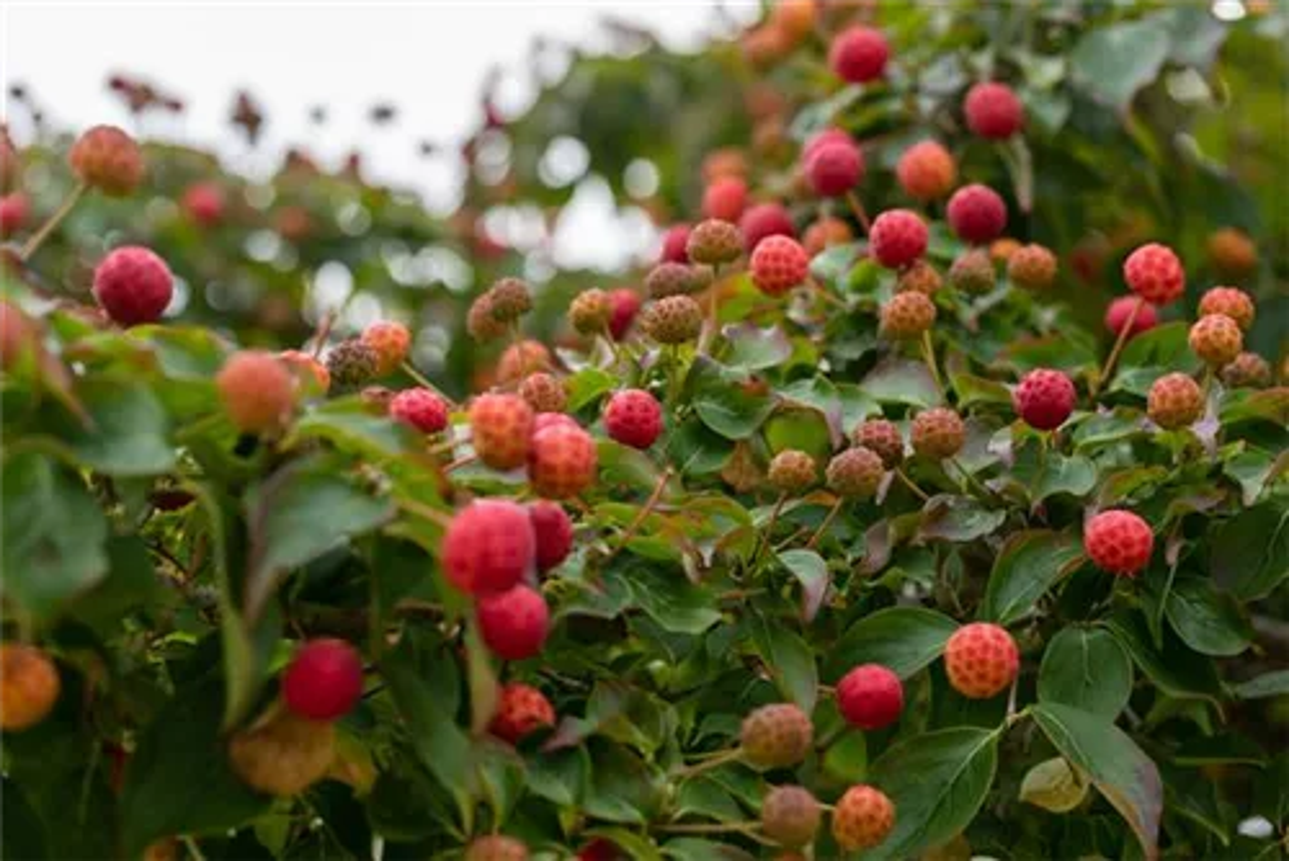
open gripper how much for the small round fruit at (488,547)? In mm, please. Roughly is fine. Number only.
22
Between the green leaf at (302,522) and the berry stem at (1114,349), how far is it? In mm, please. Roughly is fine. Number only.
373
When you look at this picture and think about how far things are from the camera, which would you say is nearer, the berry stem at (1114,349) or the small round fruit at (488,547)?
small round fruit
